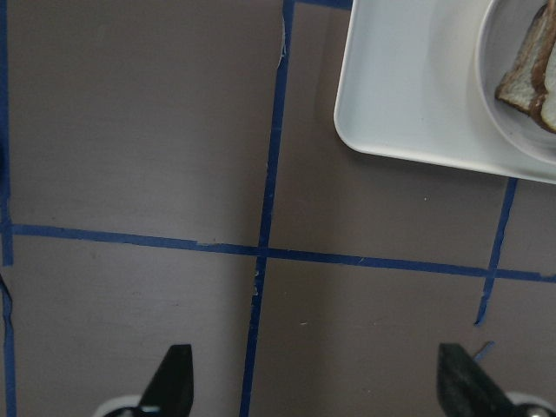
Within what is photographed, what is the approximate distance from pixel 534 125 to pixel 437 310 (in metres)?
0.208

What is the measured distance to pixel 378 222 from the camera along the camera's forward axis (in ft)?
1.334

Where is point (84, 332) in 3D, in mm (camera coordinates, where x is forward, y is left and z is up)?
(412, 200, -125)

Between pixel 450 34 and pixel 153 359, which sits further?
pixel 153 359

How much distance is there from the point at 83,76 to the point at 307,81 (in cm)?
20.1

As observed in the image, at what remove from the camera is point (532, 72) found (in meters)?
0.353

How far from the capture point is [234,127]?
0.378 m

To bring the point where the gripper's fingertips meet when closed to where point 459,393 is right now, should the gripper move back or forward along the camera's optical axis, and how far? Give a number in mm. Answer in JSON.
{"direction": "back", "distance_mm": 32}

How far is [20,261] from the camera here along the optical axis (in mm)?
392

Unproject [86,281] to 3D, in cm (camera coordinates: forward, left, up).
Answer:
(40.1, 19.3, -7.1)

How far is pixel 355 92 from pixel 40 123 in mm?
290

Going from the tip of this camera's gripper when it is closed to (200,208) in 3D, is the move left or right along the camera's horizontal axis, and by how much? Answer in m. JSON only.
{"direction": "left", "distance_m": 0.090}

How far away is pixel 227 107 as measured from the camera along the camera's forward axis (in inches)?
14.70

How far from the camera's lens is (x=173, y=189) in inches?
15.24

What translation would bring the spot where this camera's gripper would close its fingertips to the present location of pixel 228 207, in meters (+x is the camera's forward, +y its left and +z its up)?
(0.234, 0.063, 0.060)

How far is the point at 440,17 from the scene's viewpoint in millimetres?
363

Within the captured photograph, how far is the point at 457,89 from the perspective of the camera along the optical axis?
378mm

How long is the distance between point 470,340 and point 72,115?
0.463m

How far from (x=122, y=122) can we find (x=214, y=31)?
0.382 ft

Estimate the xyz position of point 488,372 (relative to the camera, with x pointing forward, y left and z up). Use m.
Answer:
(0.450, -0.233, -0.182)

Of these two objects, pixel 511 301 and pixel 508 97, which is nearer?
pixel 508 97

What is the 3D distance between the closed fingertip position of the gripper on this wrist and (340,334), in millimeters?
285

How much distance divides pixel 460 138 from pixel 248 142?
8.03 inches

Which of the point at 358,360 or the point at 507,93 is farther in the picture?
the point at 358,360

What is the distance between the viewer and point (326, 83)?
0.374 meters
